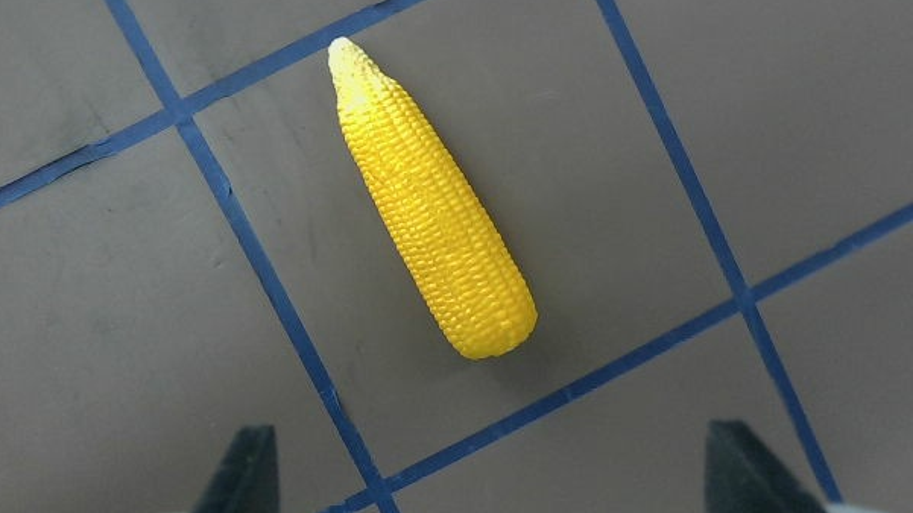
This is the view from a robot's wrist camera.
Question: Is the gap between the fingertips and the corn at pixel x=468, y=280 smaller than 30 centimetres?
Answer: Yes.

